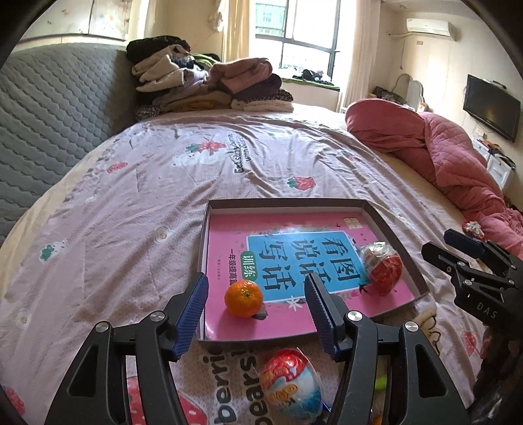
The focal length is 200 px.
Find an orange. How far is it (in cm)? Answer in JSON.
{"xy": [243, 298], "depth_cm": 19.4}
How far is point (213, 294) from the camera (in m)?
0.227
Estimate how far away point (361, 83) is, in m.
2.100
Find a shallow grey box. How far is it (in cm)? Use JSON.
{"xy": [392, 239], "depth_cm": 28.9}
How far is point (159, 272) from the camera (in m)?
0.239
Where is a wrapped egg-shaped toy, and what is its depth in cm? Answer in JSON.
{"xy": [291, 381], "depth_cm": 11.7}
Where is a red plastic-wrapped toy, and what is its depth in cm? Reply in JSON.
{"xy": [382, 263], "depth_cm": 21.9}
